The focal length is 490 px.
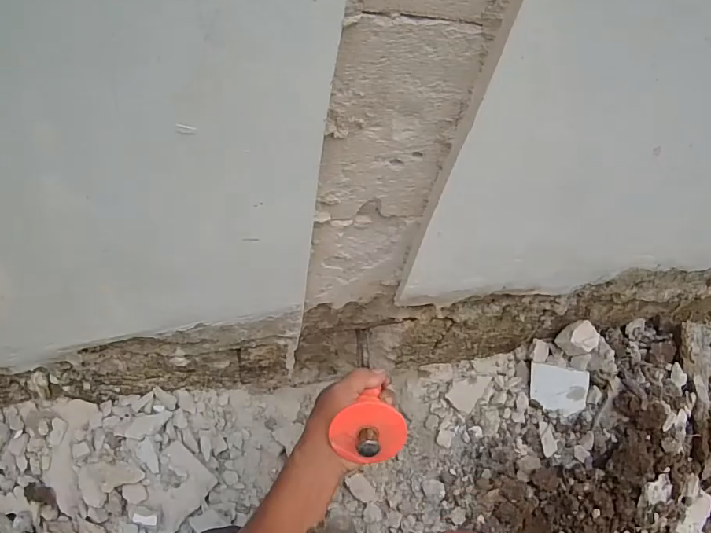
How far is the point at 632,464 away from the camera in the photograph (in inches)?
24.28

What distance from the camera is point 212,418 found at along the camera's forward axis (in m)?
0.631

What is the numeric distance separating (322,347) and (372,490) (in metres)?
0.244

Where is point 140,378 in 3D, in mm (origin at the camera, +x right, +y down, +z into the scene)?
(-281, 136, 575)

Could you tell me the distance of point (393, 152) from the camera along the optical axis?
0.377 metres

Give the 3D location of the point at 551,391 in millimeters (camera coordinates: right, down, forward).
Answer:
(332, 206, 758)

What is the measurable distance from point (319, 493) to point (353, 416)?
8.6 centimetres

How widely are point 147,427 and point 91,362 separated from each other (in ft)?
0.390

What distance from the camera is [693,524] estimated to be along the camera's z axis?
1.937 ft

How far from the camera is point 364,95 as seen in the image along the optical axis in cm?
32.5

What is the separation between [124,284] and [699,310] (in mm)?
1066

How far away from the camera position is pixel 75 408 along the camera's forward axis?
558mm

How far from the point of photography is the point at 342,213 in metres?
0.427

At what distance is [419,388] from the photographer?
0.764m

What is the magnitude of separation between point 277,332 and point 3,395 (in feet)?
1.311

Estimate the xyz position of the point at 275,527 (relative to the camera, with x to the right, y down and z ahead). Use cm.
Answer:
(-8.0, 24.3, 40.6)

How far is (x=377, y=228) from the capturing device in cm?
46.3
